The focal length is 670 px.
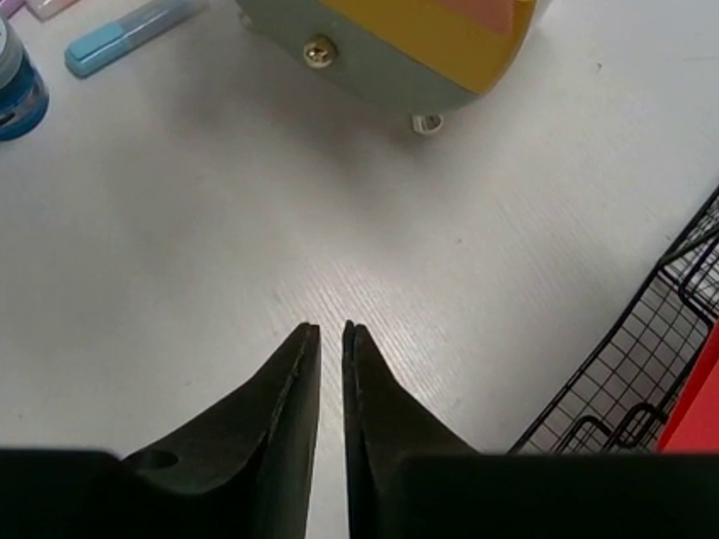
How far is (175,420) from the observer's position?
1.350 feet

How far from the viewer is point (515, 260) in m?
0.471

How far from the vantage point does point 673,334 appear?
18.10 inches

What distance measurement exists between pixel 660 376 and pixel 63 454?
0.472m

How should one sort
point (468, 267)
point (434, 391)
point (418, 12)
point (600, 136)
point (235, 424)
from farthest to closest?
point (600, 136), point (468, 267), point (434, 391), point (418, 12), point (235, 424)

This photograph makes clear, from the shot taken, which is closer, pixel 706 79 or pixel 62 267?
pixel 62 267

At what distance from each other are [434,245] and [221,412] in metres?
0.382

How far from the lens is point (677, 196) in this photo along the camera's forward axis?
0.502 meters

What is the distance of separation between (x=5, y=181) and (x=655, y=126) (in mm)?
484

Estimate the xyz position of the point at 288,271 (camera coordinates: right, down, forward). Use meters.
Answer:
(-0.048, 0.001, 0.451)

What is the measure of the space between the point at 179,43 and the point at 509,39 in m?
0.271

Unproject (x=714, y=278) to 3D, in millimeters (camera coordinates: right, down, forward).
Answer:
(256, 6, 477)

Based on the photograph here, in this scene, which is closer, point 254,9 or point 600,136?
point 254,9

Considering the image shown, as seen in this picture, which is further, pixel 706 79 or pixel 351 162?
pixel 706 79

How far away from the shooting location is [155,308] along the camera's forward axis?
43.4 cm

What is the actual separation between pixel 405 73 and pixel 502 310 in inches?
6.71

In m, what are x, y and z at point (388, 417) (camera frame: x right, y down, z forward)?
(0.004, 0.021, 0.093)

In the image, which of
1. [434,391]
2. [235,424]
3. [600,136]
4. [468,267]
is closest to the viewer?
[235,424]

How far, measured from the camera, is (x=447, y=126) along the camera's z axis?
1.650 feet

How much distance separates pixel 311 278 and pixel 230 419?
0.361m

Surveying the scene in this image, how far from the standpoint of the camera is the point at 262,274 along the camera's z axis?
44.9 centimetres

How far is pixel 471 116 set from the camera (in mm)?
508

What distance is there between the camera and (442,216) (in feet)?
1.565
